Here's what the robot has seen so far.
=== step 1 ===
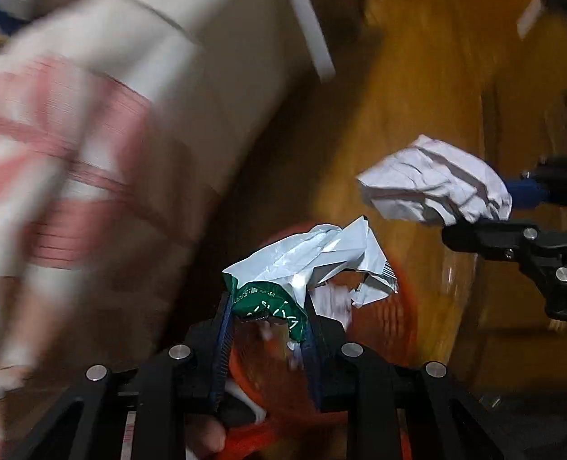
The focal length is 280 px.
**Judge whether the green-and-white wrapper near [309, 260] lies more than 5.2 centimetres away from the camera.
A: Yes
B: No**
A

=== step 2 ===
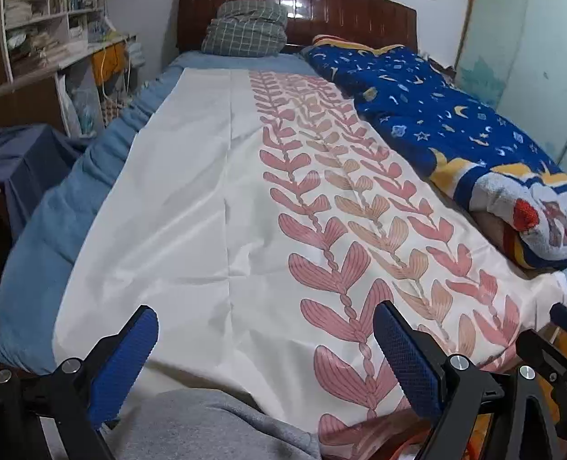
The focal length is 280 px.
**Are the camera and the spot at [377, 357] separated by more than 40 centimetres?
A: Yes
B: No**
B

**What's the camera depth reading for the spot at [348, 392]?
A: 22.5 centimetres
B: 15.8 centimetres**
A

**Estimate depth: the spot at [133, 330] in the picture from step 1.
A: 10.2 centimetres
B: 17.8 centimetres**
B

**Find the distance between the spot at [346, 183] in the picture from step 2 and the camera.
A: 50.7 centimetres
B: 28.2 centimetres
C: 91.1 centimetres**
A

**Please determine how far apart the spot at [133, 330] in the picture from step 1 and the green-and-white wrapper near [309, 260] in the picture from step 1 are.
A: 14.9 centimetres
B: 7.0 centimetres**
A

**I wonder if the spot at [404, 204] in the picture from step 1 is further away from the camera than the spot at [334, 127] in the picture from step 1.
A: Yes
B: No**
B

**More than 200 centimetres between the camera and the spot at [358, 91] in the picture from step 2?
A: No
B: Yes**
A

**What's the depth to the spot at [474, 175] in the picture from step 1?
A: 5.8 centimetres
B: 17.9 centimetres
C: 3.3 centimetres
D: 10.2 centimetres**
D

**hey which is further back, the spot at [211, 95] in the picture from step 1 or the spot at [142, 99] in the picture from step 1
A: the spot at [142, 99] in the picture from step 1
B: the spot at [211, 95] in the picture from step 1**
B

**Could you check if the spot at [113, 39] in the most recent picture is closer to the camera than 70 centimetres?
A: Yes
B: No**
B

